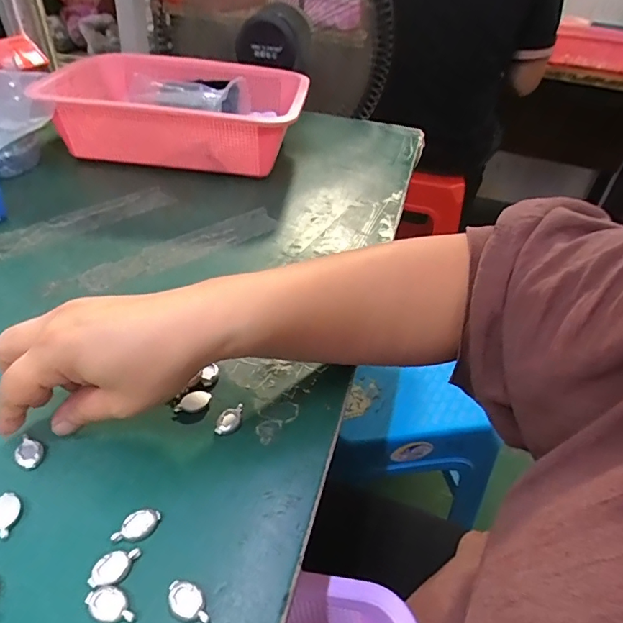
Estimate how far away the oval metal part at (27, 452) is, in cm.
26.6
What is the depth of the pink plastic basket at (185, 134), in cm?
59.9
